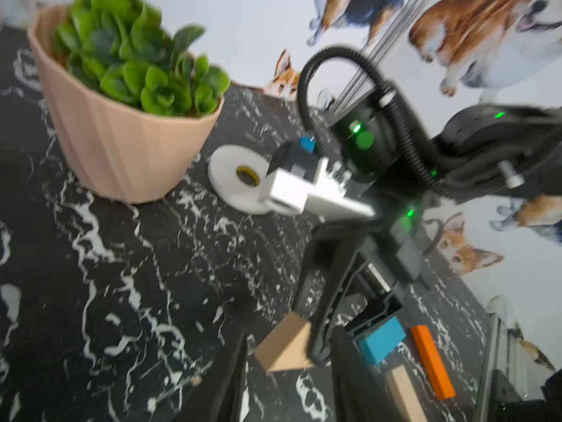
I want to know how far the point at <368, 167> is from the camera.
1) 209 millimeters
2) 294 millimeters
1)
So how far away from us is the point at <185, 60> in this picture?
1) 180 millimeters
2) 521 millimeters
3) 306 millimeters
1)
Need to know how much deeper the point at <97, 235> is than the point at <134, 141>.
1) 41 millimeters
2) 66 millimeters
1)
